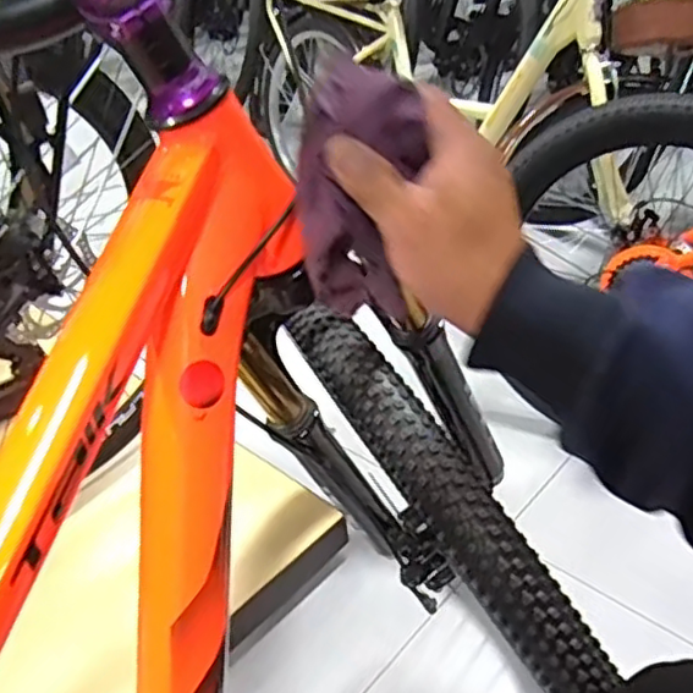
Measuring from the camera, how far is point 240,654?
1.09 meters

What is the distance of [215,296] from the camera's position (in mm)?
416

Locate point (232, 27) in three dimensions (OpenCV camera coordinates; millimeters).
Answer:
(-372, -1045, 2492)

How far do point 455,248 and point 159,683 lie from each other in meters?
0.29

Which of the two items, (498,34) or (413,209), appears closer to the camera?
(413,209)

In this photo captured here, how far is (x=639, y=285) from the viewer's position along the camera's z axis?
1.194ft

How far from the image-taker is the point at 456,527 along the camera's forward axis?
0.53m

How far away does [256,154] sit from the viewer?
434 mm

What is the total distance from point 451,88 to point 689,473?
5.819ft

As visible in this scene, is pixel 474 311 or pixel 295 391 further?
pixel 295 391

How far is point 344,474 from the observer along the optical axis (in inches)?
26.63

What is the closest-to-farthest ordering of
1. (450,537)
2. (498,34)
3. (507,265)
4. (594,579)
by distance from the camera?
(507,265) → (450,537) → (594,579) → (498,34)

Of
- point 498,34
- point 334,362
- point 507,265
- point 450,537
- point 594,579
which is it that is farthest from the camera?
point 498,34

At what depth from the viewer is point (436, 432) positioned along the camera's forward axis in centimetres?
54.8

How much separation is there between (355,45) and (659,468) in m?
1.59

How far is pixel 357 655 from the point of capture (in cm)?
110.8

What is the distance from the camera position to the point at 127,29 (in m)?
0.36

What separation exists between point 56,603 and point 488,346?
98.8 centimetres

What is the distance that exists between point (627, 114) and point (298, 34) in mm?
1086

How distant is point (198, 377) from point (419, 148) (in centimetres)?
16.9

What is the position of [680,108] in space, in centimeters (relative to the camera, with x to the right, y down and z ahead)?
(45.7, -32.6, 103.7)

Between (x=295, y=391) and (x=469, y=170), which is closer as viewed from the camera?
(x=469, y=170)

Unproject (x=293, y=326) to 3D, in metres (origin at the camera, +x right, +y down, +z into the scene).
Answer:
(-0.044, -0.017, 0.648)
